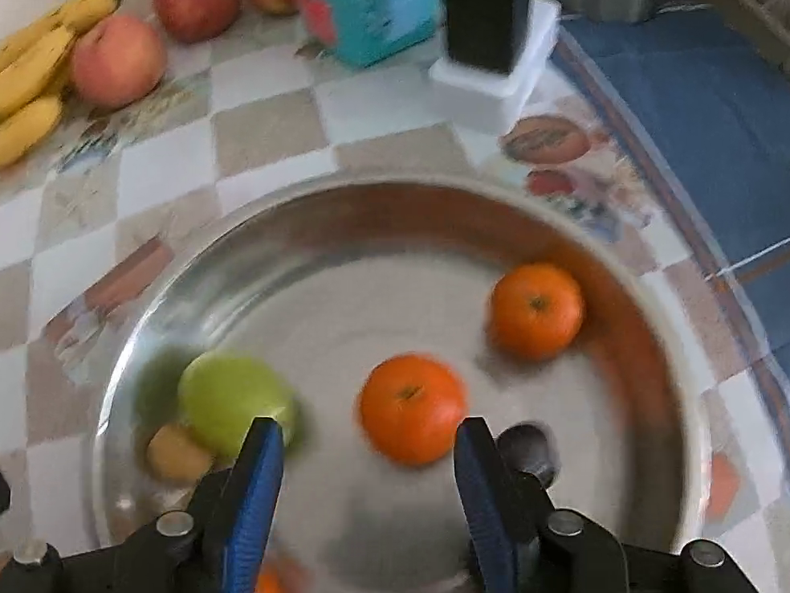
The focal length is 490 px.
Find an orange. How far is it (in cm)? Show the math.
Location: (409, 399)
Edge pixels: (390, 458), (431, 358)
Apparent size = √((431 - 390)² + (458 - 358)²) = 108 px
Physical size ≈ 3.8 cm
Depth = focal length × physical size / apparent size = 490 × 3.8 / 108 = 17.2 cm
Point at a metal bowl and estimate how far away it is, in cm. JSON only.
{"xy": [333, 276], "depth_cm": 22.2}
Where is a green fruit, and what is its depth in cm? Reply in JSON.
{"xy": [226, 392], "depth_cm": 17.2}
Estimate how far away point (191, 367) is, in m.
0.185
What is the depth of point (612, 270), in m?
0.174
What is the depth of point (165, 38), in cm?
34.7
